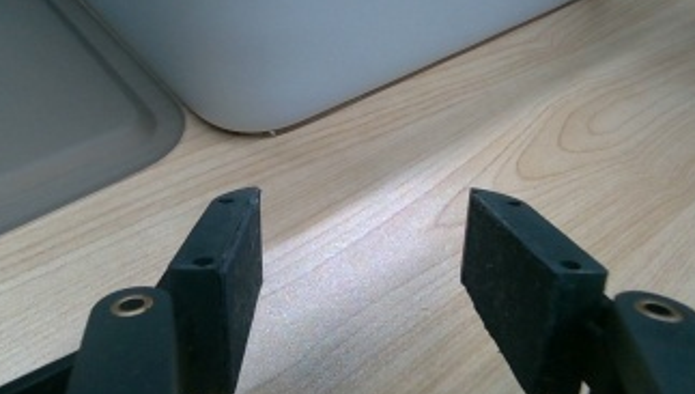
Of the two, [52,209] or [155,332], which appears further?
[52,209]

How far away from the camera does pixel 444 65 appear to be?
0.231 meters

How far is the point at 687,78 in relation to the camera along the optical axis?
253 millimetres

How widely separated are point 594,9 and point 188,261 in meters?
0.316

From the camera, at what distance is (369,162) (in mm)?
178

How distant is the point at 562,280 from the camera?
0.228 feet

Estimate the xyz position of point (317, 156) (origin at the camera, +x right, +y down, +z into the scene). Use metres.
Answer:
(-0.012, -0.015, 0.176)

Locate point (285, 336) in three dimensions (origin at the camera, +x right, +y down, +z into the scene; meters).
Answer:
(-0.017, 0.038, 0.127)

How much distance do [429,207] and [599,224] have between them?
0.062 m

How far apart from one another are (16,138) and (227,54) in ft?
0.274

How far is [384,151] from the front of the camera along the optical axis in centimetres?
18.3

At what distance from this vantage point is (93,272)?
13.1 cm

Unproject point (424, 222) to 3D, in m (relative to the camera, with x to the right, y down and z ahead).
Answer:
(0.026, 0.009, 0.161)

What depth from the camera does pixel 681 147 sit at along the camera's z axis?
0.691ft

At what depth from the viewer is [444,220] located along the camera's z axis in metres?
0.163

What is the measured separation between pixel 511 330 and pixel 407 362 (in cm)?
5.0

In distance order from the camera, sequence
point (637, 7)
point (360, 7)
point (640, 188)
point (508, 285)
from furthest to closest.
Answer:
point (637, 7) > point (640, 188) > point (360, 7) > point (508, 285)

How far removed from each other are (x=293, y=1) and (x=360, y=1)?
1.15 inches

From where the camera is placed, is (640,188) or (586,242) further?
(640,188)

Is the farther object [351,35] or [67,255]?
[351,35]

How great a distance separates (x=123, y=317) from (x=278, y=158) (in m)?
0.115

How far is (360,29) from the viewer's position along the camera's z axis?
170 millimetres

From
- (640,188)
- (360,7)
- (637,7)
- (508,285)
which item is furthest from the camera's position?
(637,7)
